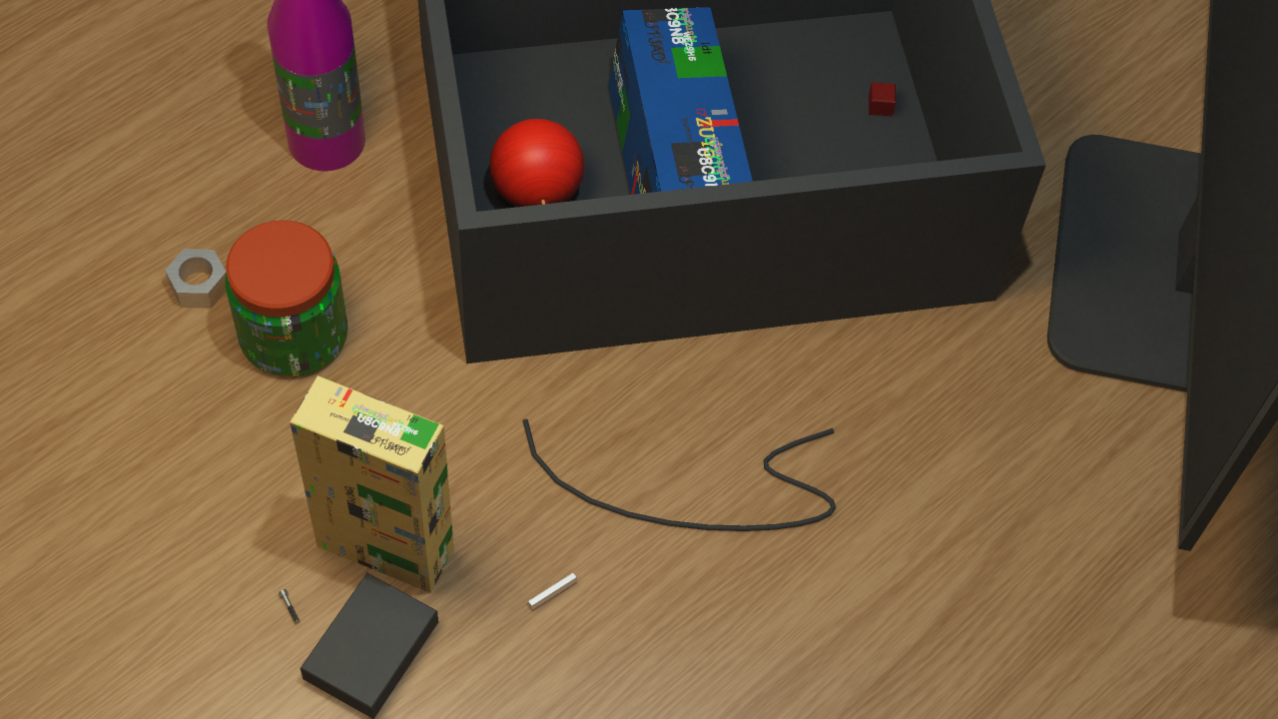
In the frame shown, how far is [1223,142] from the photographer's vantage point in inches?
53.30

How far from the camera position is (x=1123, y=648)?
1.328 meters

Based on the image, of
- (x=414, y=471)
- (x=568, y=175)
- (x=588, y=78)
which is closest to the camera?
(x=414, y=471)

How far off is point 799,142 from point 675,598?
1.326ft

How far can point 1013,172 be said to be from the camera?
4.350 ft

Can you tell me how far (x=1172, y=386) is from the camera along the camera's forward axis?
1.432 m

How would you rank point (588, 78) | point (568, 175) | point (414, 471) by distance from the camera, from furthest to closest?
point (588, 78) > point (568, 175) > point (414, 471)

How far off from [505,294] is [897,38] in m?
0.447

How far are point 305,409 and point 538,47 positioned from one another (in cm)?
48.9

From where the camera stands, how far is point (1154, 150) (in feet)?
5.049

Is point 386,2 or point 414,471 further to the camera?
point 386,2

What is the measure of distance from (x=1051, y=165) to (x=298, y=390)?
61.2 cm

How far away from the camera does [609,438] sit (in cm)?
139.4

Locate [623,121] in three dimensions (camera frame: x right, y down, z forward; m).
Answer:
(-0.012, -0.183, 1.500)

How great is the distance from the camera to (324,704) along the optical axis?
1.281m

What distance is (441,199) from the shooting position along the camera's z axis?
1.495m

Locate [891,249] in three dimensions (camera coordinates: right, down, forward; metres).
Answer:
(0.179, -0.078, 1.383)

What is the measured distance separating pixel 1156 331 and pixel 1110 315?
3.5cm

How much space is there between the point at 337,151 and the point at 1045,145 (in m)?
0.556

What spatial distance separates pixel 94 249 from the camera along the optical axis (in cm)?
145.7

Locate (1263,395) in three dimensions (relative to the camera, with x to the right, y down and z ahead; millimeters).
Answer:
(357, 21, 1117)

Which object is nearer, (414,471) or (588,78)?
(414,471)

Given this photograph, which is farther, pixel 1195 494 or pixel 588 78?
pixel 588 78
